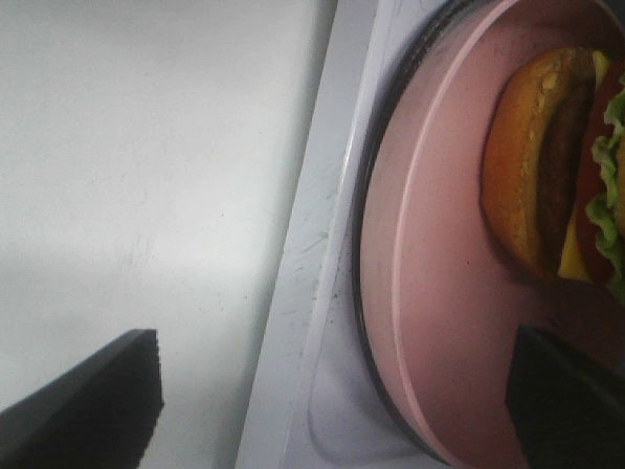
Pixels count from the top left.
In image coordinates, the burger lies on the following side of the gripper: right.
The gripper backs away from the pink plate at (447, 300) by moving to the left.
Looking at the image, the burger is positioned relative to the pink plate at (447, 300) in this vertical direction: up.
